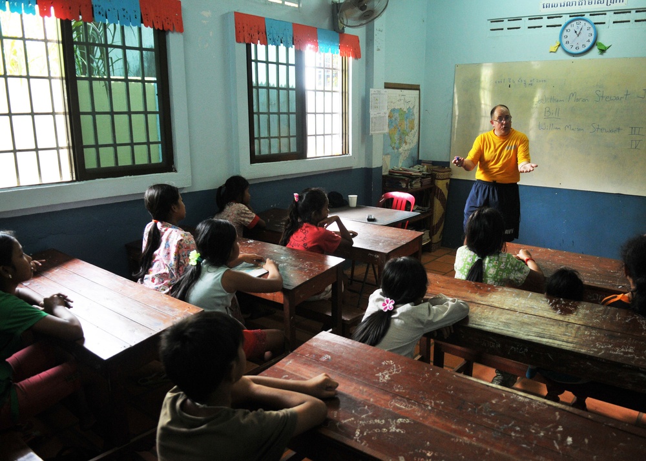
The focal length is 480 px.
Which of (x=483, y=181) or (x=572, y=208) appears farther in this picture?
(x=572, y=208)

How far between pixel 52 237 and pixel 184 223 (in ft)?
3.10

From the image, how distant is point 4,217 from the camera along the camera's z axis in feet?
8.71

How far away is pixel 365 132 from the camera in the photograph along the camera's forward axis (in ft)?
16.5

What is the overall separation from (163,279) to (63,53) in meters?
1.50

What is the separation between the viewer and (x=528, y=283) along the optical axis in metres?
2.48

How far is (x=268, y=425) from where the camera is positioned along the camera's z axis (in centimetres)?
115

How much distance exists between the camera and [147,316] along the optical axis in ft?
6.48

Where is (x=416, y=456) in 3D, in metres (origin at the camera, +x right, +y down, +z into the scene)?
(0.22, 0.52, 1.11)

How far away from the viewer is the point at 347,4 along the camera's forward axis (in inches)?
168

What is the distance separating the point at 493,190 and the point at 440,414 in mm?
2983

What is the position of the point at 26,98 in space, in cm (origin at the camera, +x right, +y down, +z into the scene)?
(-169, -75, 275)

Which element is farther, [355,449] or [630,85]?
[630,85]

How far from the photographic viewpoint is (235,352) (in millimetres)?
1164

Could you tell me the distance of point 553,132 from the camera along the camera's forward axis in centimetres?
487

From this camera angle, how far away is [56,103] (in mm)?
2861

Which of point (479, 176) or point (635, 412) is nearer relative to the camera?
point (635, 412)

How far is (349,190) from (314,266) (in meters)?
2.46

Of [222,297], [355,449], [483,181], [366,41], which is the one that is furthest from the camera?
[366,41]

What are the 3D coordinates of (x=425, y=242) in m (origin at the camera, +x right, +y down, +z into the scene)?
(1.15, 0.13, 5.39)

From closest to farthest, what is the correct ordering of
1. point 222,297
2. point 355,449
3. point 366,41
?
point 355,449 → point 222,297 → point 366,41

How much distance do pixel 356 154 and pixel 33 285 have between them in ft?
10.9

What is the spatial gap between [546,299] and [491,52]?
3836 millimetres
